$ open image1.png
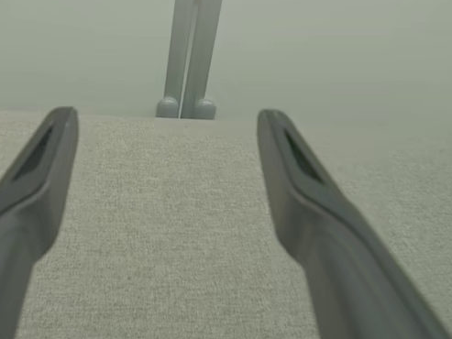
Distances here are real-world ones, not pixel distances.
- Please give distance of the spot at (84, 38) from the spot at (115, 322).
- I get 0.558 meters.
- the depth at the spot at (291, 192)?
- I'd estimate 0.087 meters.
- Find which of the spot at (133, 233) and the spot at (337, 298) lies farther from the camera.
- That's the spot at (133, 233).
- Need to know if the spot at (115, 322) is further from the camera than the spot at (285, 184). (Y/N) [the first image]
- Y
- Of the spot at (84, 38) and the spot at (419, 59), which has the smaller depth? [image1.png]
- The spot at (84, 38) is nearer the lens.
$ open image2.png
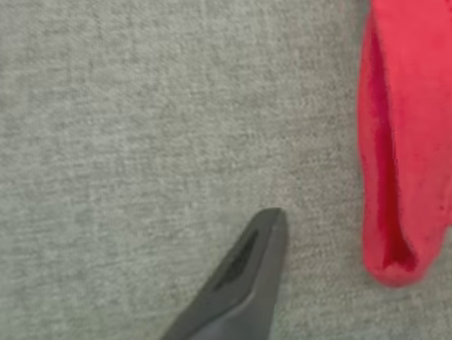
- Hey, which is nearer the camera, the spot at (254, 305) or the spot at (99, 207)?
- The spot at (254, 305) is closer.
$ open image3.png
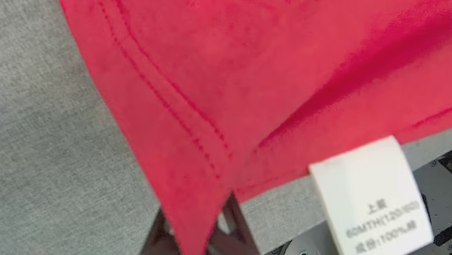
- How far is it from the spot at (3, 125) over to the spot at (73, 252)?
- They're about 0.064 meters apart.
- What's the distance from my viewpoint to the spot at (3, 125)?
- The camera is 0.139 meters from the spot at (3, 125).
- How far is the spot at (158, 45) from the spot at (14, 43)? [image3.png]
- They're about 0.050 meters apart.
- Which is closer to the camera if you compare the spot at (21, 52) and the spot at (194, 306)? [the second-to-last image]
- The spot at (194, 306) is nearer the lens.
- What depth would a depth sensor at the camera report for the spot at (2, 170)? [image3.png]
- That's 0.143 meters.
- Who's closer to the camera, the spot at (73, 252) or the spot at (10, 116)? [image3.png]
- The spot at (10, 116), I think.
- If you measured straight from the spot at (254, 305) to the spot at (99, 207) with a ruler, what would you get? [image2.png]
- About 0.043 meters.
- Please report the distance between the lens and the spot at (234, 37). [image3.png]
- About 0.152 meters.
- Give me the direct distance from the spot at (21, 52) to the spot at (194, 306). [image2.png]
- 0.071 meters or so.
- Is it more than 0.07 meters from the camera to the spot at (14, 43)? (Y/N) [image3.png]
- Y
